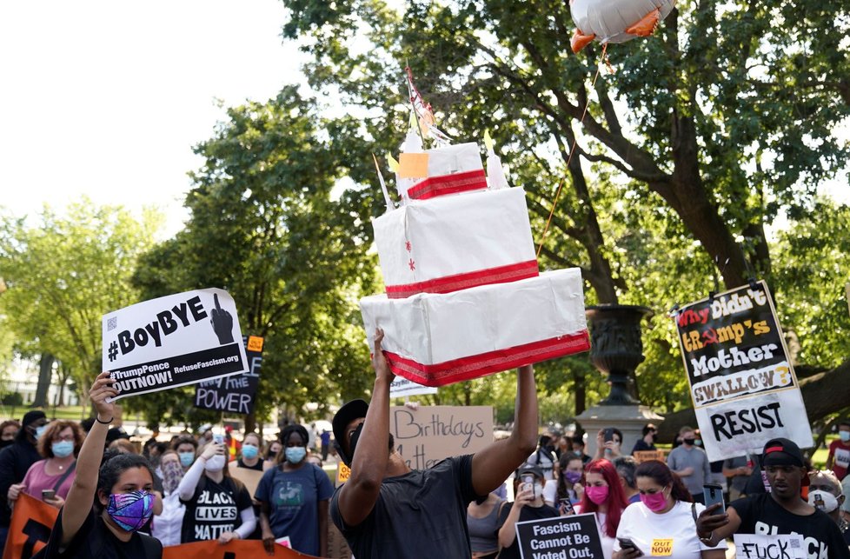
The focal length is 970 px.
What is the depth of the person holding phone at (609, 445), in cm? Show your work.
Edge pixels: (609, 427), (609, 460)
Actual span parallel to the image plane ≈ 34.2 cm
Span in the image = 460 - 427 = 33 px
Depth = focal length * actual span / span in the image = 970 * 34.2 / 33 = 1005.3 cm
